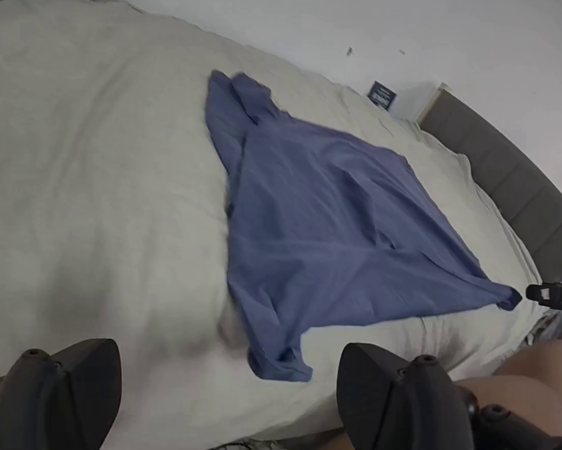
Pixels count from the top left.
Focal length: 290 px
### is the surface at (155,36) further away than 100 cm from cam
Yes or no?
no

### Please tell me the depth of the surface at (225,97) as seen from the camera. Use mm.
433 mm

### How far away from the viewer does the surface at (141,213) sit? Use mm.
219 mm

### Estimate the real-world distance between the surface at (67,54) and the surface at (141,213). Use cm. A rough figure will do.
35 cm

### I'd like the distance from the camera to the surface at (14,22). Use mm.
321 mm

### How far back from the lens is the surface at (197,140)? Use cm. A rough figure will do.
33 cm

